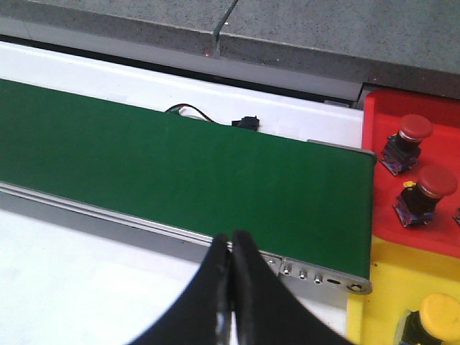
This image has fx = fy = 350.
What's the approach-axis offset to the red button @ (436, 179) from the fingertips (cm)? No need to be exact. 24cm
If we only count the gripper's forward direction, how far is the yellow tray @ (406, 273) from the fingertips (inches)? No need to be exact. 9in
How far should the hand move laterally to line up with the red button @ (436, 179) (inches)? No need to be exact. right 8in
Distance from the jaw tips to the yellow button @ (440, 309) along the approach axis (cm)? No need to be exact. 13cm
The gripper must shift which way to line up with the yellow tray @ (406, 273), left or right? right
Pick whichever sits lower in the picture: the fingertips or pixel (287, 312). pixel (287, 312)
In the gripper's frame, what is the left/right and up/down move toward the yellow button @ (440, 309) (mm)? right 166mm; down 138mm
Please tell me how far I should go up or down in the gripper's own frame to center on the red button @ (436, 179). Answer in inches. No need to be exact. down 3in
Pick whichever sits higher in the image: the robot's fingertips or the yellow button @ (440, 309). the robot's fingertips
